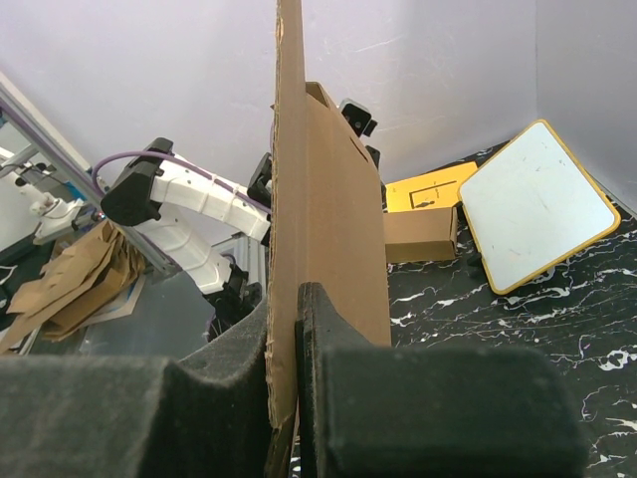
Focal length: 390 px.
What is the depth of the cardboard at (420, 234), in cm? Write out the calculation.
Physical size ≈ 10.4 cm
Edge pixels: (420, 210), (422, 260)
Size in pixels = √((422 − 420)² + (260 − 210)²) = 50 px
Distance from the camera = focal length × physical size ÷ size in pixels = 390 × 10.4 ÷ 50 = 81.1 cm
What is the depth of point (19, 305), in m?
1.13
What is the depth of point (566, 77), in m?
0.78
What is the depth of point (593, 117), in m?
0.74
